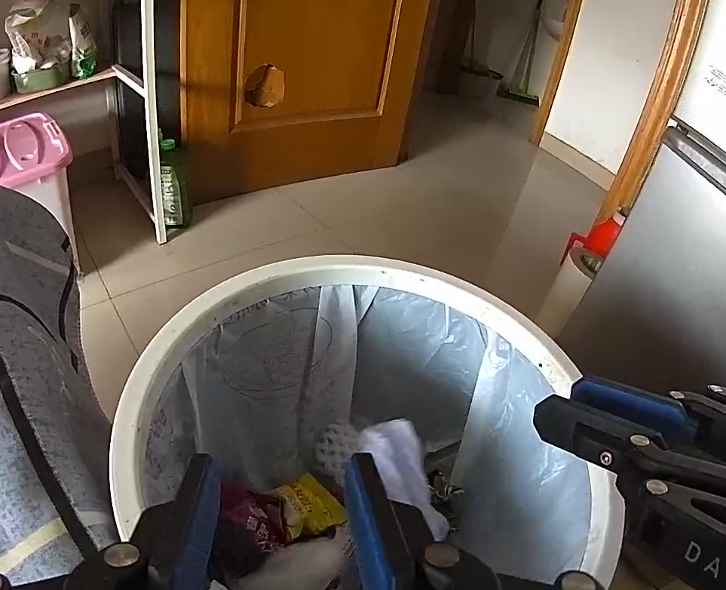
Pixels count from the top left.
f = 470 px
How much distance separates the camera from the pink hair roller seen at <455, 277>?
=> not in this picture
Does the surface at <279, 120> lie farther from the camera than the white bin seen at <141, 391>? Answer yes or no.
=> yes
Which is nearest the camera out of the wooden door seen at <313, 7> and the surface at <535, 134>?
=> the wooden door seen at <313, 7>
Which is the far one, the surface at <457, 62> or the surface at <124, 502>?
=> the surface at <457, 62>
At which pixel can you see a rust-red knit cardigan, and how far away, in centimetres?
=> not found
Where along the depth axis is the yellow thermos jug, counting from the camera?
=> yellow thermos jug not visible
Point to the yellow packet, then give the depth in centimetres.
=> <313, 500>, 27.2 cm
